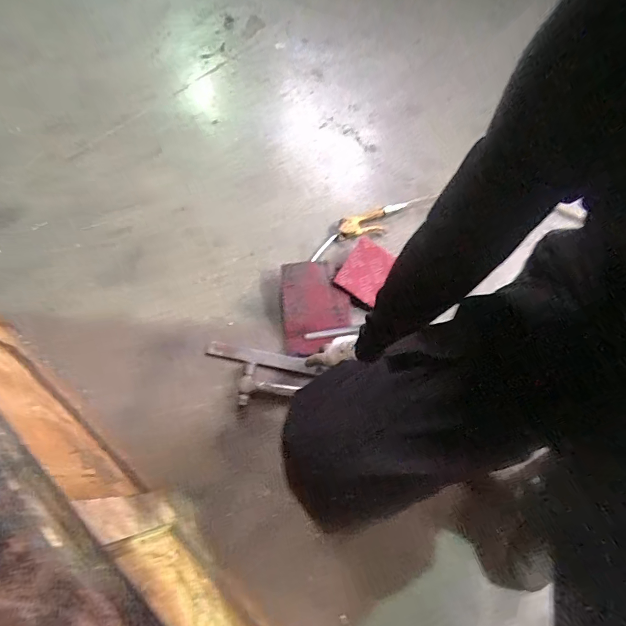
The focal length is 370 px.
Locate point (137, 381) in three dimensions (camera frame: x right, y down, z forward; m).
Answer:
(-0.362, 0.142, 0.771)

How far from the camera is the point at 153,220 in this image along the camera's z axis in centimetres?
93.9

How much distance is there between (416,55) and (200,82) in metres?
0.665

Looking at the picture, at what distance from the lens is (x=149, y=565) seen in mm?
483

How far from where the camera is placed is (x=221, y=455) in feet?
2.390

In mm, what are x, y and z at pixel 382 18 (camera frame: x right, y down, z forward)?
(213, -904, 1148)

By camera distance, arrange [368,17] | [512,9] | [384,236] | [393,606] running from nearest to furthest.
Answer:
[393,606] < [384,236] < [512,9] < [368,17]

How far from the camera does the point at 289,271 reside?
0.851 metres

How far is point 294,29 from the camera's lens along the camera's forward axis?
3.462 feet

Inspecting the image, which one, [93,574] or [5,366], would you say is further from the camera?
[5,366]

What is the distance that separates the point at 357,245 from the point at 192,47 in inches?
31.12

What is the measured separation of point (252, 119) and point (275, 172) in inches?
6.78

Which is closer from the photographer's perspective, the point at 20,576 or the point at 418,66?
the point at 20,576

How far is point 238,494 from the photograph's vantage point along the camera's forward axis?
70.5 cm

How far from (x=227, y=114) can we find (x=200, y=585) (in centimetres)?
108.0

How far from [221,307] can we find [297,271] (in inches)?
7.65

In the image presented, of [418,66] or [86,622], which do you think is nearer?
[86,622]

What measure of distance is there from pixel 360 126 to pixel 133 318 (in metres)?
0.774

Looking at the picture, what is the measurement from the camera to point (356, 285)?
0.841m

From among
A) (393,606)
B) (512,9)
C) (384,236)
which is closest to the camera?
(393,606)

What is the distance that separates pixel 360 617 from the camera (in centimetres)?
63.7

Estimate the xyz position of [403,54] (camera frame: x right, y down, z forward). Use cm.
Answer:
(27.3, -78.2, 113.0)

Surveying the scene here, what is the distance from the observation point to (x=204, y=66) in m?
1.074
